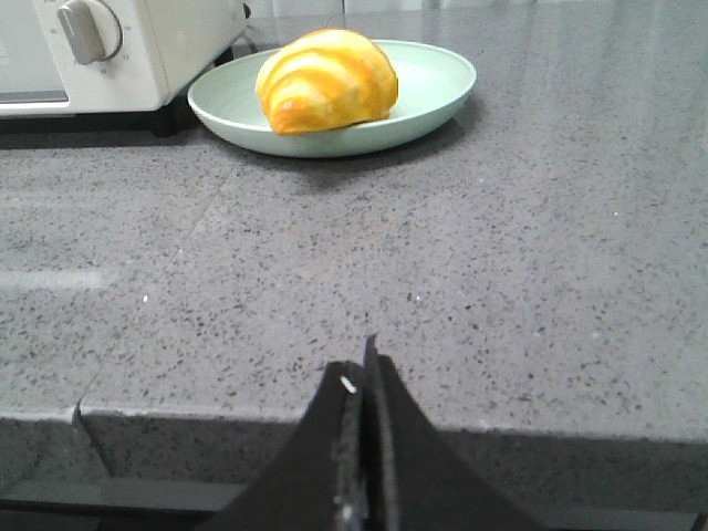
- depth of the plate located at (431, 93): 0.398 meters
- the spot at (332, 115) range from camera: 0.285 meters
- depth at the spot at (211, 511): 0.204 meters
